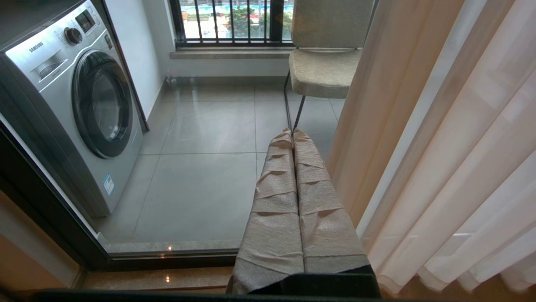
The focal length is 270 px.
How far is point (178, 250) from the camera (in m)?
1.19
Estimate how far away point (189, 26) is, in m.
1.88
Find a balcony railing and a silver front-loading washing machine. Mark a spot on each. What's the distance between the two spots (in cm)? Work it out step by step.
Balcony railing: pixel (220, 23), depth ≈ 187.7 cm
Silver front-loading washing machine: pixel (64, 58), depth ≈ 92.5 cm
Offset across the image ≈ 67.9 cm
Depth offset = 187.7 - 92.5 = 95.2 cm
Total distance = sqrt(offset across the image^2 + depth offset^2) = sqrt(67.9^2 + 95.2^2) = 116.9 cm
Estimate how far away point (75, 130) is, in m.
0.97
